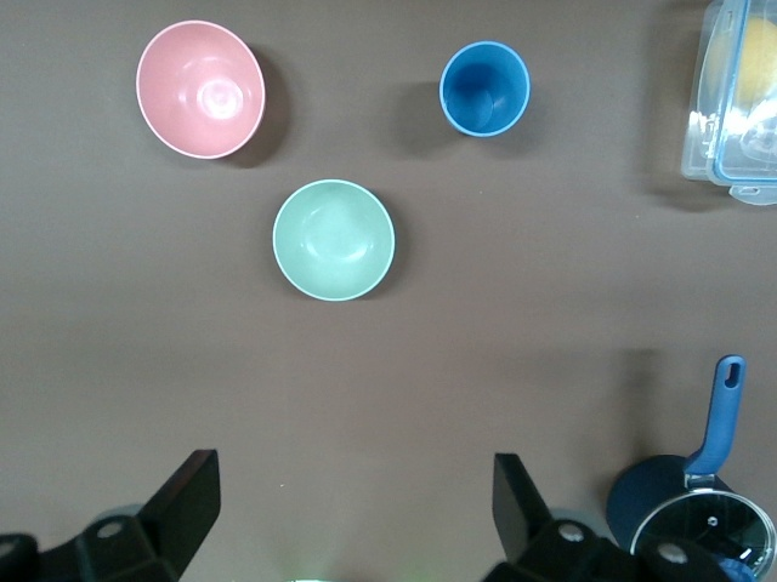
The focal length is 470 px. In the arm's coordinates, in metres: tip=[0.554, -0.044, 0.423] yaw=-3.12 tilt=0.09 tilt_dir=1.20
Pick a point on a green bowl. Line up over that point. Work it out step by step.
Green bowl: at (333, 230)
Spot straight below the gripper: (391, 273)
Error right in the image ~ -0.069 m
Error up in the image ~ 0.053 m
Image right, in the arm's axes = (cos(yaw), sin(yaw)) = (cos(-3.12), sin(-3.12)) = (-1.000, -0.022)
Image up, in the arm's axes = (-sin(yaw), cos(yaw)) = (0.022, -1.000)
Move = error right * image right + error up * image up = -0.069 * (-1.000, -0.022) + 0.053 * (0.022, -1.000) = (0.070, -0.051) m
Target = tip + move = (0.554, -0.044) + (0.070, -0.051) = (0.624, -0.095) m
Length of the move = sqrt(0.070**2 + (-0.051)**2) = 0.087 m
Lined up already (within 0.02 m)? 0.087 >= 0.02, so no
